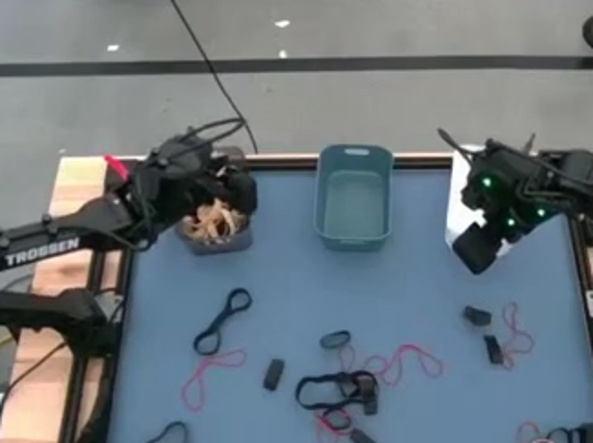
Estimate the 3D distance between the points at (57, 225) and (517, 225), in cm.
62.2
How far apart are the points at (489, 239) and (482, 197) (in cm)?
6.5
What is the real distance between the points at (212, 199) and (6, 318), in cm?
33.2
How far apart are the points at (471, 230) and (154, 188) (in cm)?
45.4
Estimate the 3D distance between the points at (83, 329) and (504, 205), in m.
0.668
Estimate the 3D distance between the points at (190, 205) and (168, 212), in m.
0.043
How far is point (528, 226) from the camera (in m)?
0.824
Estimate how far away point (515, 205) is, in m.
0.811
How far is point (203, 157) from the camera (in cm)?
87.1
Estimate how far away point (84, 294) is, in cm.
92.7
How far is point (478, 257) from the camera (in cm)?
83.8
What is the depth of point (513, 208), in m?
0.816
